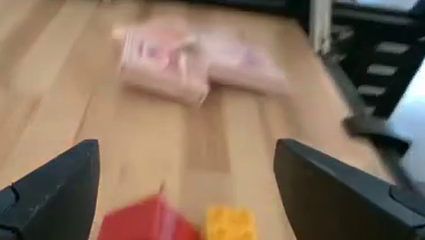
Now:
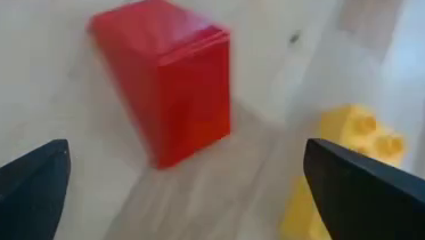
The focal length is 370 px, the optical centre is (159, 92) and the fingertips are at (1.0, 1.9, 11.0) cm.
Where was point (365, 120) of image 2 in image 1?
[237, 215]
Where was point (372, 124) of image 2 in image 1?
[243, 216]
